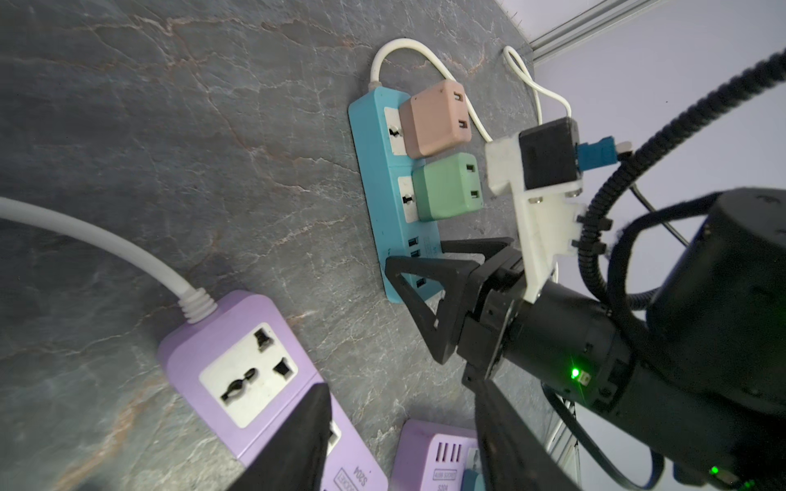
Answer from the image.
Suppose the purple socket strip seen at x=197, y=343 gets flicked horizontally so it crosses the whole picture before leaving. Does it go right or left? Right.
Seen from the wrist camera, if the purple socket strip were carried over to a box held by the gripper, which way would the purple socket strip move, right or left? Right.
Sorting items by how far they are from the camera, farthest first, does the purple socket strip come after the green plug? Yes.
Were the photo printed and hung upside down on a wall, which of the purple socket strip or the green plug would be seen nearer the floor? The green plug.
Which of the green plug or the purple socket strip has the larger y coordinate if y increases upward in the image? The green plug.
